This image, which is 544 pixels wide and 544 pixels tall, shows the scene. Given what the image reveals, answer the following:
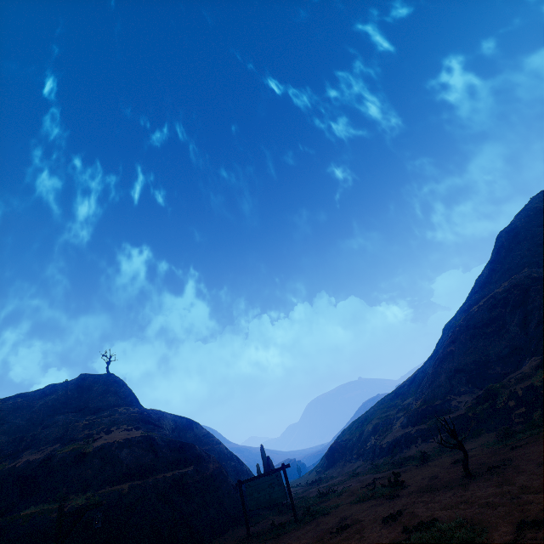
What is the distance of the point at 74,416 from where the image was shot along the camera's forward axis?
30625mm

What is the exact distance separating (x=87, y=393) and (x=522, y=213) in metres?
66.3

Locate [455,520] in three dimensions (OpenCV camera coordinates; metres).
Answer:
(4.17, 5.66, 6.20)

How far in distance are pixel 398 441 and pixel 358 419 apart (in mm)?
29418

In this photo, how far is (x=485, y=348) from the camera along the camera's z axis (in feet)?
84.4

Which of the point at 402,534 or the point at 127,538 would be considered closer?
the point at 402,534

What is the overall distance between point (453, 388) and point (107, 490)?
92.9ft

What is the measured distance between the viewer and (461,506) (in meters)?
6.93

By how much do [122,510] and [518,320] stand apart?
3159 centimetres

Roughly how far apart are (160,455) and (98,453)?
388 cm

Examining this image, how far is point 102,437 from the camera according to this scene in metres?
22.0

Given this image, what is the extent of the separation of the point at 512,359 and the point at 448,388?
6022 mm

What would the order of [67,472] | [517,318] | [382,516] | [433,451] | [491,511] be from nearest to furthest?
[491,511]
[382,516]
[67,472]
[433,451]
[517,318]

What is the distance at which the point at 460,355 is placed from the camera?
27797 mm

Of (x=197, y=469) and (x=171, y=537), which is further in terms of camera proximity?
(x=197, y=469)

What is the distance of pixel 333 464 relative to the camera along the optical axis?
3872 cm

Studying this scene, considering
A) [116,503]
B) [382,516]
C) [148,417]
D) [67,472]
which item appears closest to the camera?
[382,516]

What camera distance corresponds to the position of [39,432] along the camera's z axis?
81.7 feet

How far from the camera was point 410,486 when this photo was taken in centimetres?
1140

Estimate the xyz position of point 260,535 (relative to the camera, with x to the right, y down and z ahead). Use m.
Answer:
(-0.52, 12.01, 12.38)

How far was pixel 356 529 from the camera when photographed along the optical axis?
831 cm

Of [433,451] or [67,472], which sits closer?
[67,472]

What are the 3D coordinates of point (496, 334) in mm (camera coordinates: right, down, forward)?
(20935, 5818, 25328)
